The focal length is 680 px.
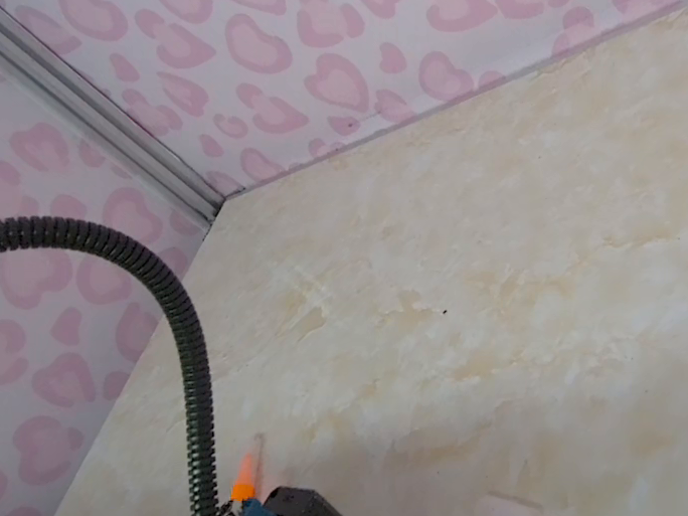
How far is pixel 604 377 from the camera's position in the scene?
37.5 centimetres

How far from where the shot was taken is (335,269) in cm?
65.4

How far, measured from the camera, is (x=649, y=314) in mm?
375

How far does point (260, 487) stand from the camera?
548mm

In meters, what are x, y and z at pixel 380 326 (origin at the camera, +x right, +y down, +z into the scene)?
(0.033, 0.050, 0.558)

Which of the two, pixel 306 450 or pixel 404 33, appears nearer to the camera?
pixel 306 450

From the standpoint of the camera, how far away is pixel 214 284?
808 millimetres

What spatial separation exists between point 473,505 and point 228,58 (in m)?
0.557

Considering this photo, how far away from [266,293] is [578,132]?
34.7cm

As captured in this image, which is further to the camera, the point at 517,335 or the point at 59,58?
the point at 59,58

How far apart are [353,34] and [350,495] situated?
0.429 meters

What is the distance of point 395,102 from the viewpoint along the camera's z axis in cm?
75.9

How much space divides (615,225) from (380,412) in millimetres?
205

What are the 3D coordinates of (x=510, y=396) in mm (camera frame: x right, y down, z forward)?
(104, 81, 421)

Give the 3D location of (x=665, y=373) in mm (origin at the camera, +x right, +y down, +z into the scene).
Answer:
(174, 62, 346)

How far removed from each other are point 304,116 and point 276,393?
338 mm

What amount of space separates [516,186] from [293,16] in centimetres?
32.0

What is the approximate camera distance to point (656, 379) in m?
0.348

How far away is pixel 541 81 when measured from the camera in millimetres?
594

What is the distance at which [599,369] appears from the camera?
381 mm

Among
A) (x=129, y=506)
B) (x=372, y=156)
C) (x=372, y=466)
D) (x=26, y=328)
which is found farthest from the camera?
(x=26, y=328)

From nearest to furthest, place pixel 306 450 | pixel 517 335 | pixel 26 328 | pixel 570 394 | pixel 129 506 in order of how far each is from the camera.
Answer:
pixel 570 394
pixel 517 335
pixel 306 450
pixel 129 506
pixel 26 328

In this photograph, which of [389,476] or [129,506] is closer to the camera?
[389,476]
